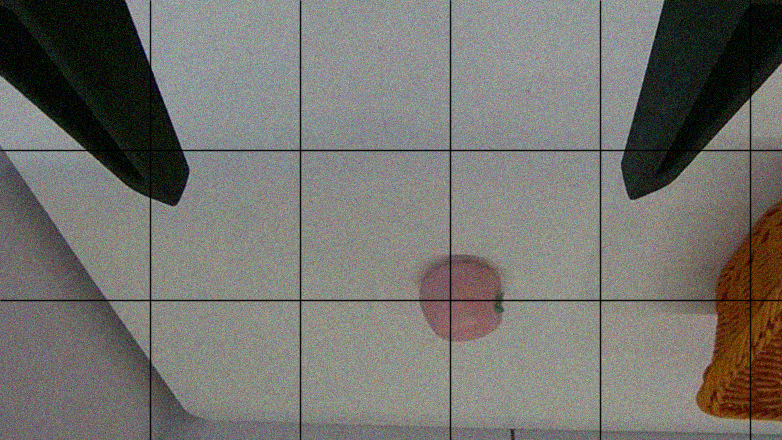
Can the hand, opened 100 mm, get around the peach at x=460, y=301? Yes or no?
yes
